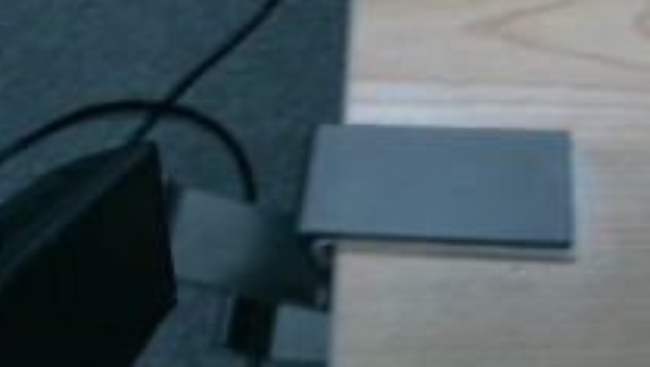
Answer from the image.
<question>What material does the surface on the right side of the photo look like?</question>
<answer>Light wood</answer>
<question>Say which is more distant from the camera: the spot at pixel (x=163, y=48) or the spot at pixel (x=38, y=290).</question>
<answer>The spot at pixel (x=163, y=48)</answer>
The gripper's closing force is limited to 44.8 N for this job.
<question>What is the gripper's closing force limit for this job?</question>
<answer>The closing force limit is 44.8 N.</answer>
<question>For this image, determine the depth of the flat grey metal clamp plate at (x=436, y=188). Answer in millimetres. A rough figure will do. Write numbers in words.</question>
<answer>One hundred twelve millimetres</answer>
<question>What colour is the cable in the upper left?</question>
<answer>Black</answer>
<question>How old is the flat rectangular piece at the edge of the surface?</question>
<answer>Can't tell from the photo</answer>
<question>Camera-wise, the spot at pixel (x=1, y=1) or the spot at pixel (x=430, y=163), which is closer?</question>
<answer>The spot at pixel (x=430, y=163)</answer>
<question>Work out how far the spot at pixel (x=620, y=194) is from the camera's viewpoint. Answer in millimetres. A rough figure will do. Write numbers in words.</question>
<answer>One hundred nine millimetres</answer>
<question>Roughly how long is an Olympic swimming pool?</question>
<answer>50 metres</answer>
